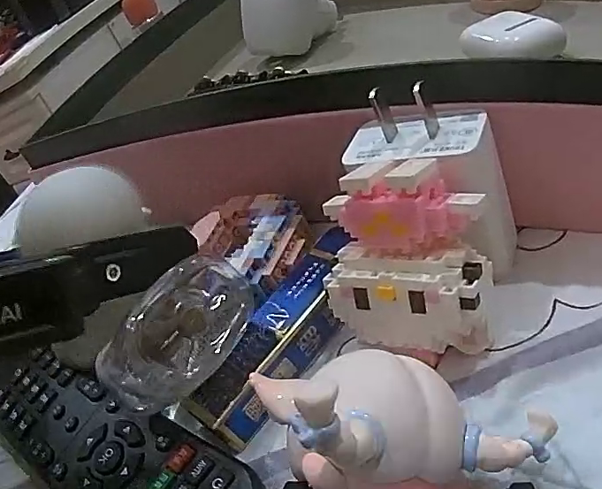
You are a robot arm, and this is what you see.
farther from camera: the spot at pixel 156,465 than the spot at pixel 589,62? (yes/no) Yes.
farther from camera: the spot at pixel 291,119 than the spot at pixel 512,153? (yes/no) Yes.
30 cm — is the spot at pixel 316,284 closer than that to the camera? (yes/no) Yes.
